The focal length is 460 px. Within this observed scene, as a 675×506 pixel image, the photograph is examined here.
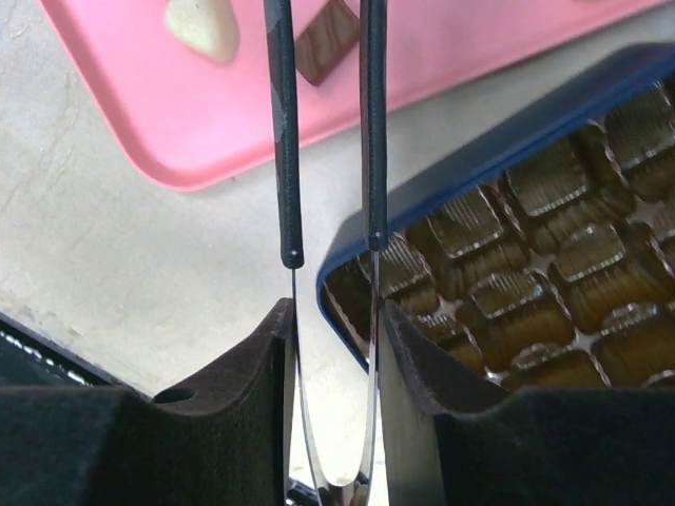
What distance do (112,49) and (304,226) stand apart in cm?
13.3

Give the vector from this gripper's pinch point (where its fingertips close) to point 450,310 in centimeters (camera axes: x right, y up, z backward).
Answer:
(5.2, -0.9, -5.9)

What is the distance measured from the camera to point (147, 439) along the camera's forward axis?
1.51 inches

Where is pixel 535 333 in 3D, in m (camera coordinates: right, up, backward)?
(0.091, -0.037, -0.209)

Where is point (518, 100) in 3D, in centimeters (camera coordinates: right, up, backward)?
(8.5, 7.1, -21.4)

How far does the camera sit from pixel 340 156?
0.239 meters

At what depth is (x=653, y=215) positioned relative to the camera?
173 mm

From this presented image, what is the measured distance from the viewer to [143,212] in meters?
0.273

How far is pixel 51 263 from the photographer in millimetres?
301

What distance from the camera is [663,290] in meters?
0.187

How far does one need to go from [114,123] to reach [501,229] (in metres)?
0.202

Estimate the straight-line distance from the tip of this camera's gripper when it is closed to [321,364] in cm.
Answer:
15.6

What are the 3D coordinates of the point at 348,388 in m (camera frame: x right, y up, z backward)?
(0.007, -0.089, -0.300)

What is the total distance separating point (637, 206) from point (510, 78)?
81mm

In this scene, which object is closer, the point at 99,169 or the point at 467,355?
the point at 467,355

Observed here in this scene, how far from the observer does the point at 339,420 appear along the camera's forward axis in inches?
12.28

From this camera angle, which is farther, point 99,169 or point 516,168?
point 99,169

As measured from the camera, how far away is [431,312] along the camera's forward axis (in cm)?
21.0

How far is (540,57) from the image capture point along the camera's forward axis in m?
0.205

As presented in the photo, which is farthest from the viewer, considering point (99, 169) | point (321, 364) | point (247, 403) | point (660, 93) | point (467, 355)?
point (321, 364)

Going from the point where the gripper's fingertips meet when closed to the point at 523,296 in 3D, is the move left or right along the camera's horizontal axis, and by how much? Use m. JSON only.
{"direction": "right", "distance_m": 0.083}

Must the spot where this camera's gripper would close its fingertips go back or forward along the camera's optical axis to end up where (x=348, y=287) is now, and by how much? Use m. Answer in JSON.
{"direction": "forward", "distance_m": 0.056}

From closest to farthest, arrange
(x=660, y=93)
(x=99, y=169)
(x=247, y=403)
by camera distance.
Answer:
(x=247, y=403)
(x=660, y=93)
(x=99, y=169)

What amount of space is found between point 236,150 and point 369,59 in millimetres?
146

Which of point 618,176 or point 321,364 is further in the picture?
point 321,364

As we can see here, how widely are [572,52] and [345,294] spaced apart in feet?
0.485

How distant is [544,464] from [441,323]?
18.1 centimetres
